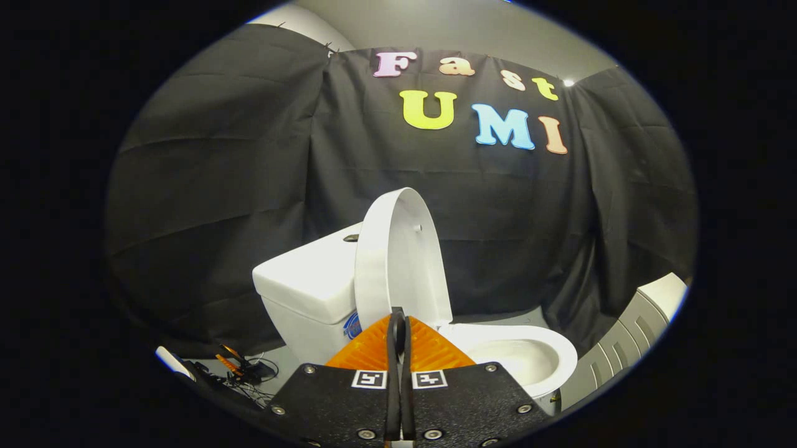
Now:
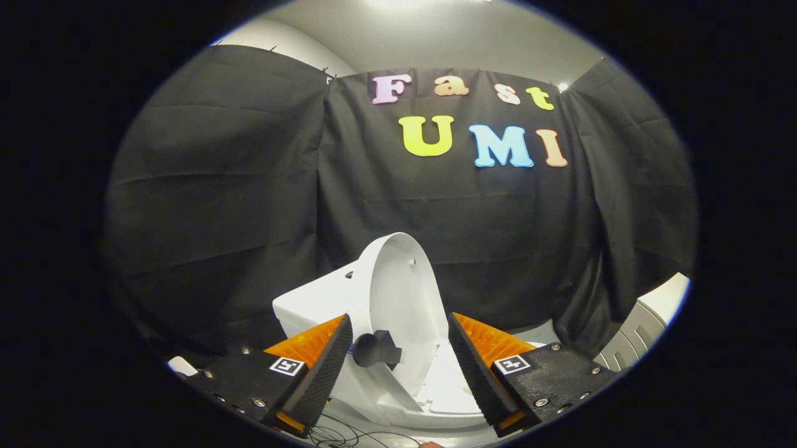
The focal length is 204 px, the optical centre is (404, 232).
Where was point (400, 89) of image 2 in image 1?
[403, 65]
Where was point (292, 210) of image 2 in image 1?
[280, 178]
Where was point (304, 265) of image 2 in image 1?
[290, 235]
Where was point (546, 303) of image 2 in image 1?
[536, 289]
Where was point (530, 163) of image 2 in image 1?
[531, 146]
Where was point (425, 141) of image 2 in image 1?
[426, 114]
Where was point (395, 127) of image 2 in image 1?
[395, 99]
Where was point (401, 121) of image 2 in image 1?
[402, 93]
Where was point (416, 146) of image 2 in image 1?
[416, 118]
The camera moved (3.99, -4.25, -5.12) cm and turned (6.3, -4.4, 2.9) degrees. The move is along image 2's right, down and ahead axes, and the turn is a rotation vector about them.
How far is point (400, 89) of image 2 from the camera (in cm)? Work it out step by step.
In image 1: (403, 65)
Lens distortion: too large to triangulate
Estimated depth ≈ 111.0 cm
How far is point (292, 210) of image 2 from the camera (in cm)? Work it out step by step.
In image 1: (280, 178)
Lens distortion: too large to triangulate
Estimated depth ≈ 87.9 cm
